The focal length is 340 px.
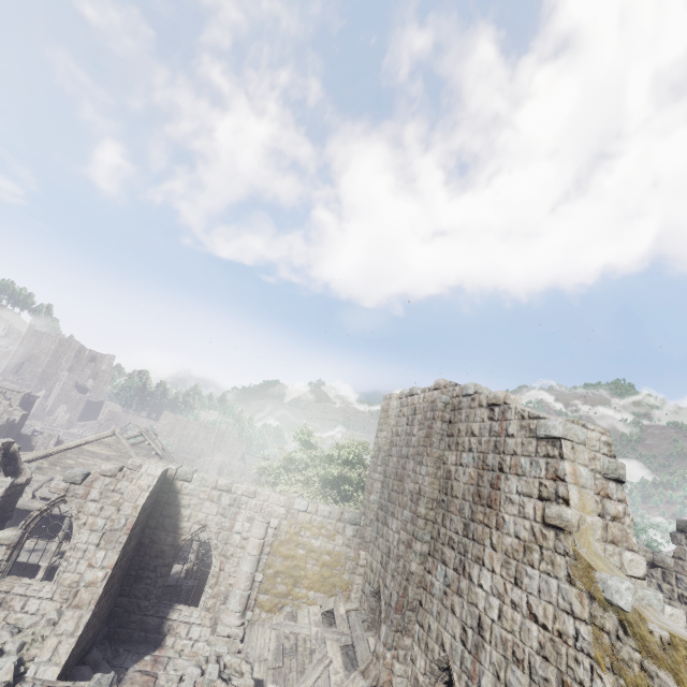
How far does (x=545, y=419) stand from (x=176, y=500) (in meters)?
13.9

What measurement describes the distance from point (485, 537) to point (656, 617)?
153 inches

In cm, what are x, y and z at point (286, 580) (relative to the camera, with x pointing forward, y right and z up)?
(1447, -242, -997)

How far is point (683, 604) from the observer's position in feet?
39.4

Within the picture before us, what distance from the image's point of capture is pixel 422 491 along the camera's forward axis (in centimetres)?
1193

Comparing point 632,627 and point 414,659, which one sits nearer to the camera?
point 632,627

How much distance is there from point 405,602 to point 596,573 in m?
6.70

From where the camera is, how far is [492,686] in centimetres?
750

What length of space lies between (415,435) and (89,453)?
64.4 ft

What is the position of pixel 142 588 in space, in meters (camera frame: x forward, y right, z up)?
(13.14, -7.70, -9.38)

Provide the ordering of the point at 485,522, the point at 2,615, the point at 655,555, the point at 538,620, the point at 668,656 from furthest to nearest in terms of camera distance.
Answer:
the point at 655,555 → the point at 2,615 → the point at 485,522 → the point at 538,620 → the point at 668,656

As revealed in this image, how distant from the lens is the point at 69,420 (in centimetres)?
7912

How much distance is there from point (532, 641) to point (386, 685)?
5.81 meters

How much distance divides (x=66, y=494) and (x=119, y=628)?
5.32m

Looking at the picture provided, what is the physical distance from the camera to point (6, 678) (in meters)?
9.34

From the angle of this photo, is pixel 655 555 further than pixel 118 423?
No

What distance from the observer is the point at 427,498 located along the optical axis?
11617 millimetres

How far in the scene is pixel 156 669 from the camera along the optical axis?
11633 millimetres

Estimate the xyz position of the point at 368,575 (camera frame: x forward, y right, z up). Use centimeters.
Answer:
(1470, 108, -994)

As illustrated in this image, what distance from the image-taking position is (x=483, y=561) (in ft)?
29.1

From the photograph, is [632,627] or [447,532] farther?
[447,532]

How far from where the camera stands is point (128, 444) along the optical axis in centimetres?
2150

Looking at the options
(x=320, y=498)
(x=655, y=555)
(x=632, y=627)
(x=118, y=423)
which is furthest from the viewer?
(x=118, y=423)
